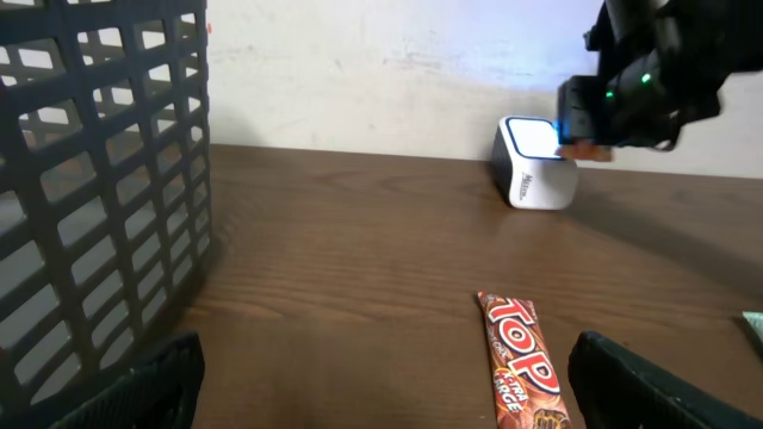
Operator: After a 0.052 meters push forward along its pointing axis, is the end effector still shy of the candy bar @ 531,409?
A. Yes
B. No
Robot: A.
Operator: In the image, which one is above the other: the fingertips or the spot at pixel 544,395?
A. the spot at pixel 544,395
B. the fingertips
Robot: B.
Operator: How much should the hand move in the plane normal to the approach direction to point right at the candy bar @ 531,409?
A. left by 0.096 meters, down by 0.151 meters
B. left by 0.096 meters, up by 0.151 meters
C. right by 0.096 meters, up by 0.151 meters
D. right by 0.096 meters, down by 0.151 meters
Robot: D.
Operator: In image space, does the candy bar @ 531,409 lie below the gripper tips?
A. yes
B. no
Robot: A.
